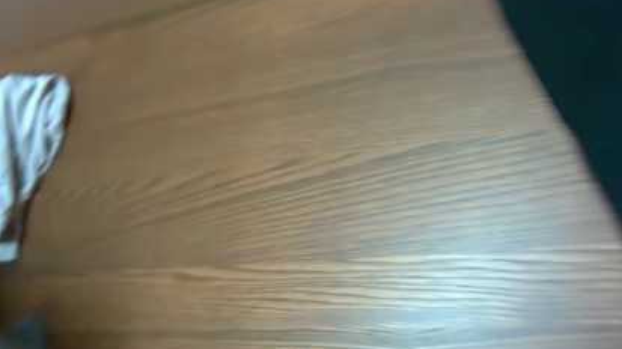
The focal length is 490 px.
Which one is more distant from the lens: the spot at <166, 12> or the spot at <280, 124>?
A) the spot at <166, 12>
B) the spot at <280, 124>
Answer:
A
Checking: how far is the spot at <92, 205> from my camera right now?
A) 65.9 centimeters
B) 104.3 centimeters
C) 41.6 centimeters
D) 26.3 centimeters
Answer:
A
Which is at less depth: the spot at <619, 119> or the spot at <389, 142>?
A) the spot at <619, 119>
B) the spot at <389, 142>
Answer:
A
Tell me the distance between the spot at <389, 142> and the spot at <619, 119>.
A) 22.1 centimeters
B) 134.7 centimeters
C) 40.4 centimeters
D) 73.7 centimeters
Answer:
A
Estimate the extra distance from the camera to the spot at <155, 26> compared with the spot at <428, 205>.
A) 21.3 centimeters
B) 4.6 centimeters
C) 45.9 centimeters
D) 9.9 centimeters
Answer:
A
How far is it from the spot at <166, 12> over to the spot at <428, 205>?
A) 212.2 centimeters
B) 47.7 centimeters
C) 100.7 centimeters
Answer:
B
